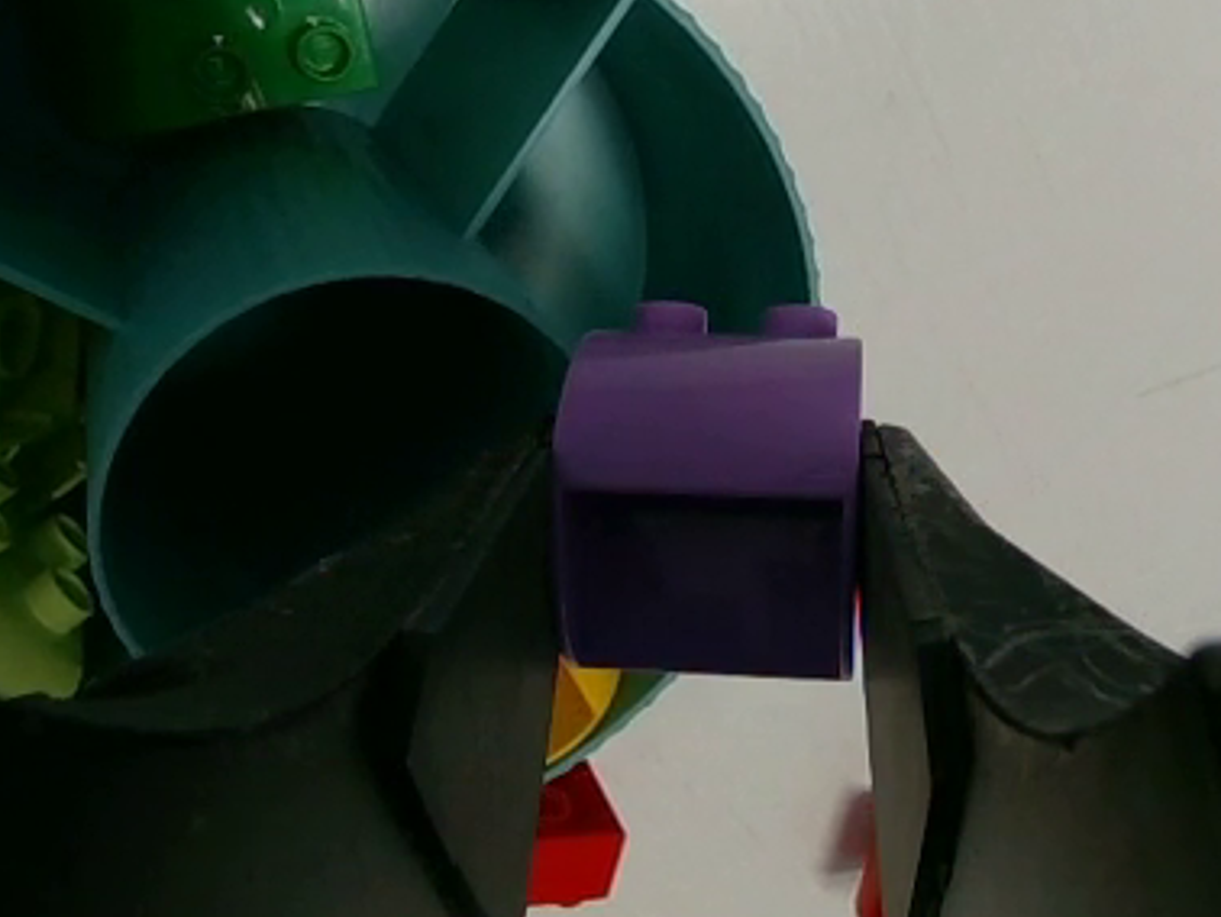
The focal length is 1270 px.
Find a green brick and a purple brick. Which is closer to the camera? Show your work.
Green brick: at (240, 8), depth ≈ 18.6 cm
Purple brick: at (712, 505), depth ≈ 13.3 cm
Depths: 13.3 < 18.6
Closer to the camera: purple brick
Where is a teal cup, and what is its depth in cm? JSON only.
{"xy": [738, 146], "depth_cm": 18.3}
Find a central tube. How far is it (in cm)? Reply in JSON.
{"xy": [302, 440], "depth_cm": 21.4}
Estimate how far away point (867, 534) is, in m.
0.126
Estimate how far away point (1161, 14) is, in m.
0.335
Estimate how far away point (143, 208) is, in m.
0.182
